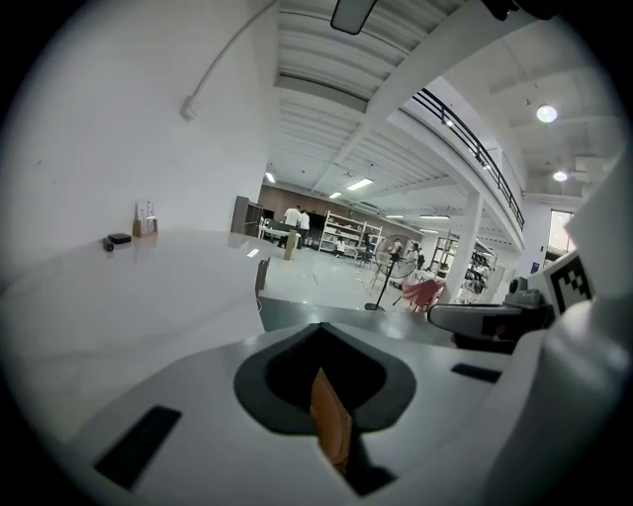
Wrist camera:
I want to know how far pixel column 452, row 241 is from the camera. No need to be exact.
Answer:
151 in
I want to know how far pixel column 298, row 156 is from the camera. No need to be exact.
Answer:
127 in
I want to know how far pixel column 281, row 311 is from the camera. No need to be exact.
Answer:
55 in
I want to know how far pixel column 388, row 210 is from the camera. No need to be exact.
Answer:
175 in
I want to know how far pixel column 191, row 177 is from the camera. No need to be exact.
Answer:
24 in
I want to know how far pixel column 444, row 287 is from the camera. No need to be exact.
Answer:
88 in
